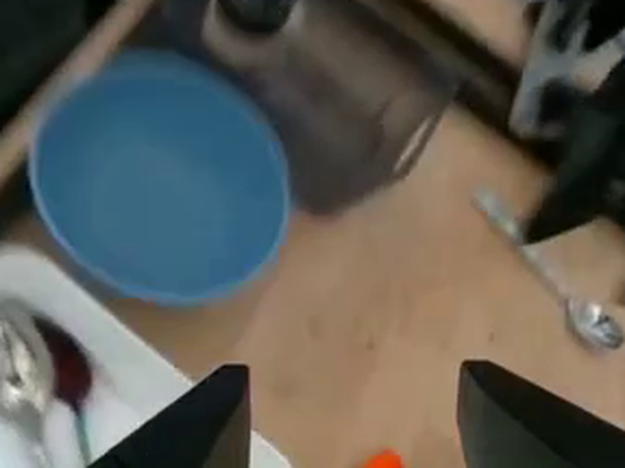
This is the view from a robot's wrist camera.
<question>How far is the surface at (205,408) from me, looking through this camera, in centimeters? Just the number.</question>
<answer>8.7</answer>
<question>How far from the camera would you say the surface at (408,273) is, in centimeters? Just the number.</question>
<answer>53.8</answer>
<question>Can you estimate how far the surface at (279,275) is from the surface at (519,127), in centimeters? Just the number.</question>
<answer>28.1</answer>
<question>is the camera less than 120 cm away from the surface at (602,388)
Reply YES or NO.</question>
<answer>YES</answer>
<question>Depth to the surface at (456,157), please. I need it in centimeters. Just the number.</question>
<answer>61.1</answer>
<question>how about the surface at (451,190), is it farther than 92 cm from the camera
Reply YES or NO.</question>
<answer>NO</answer>
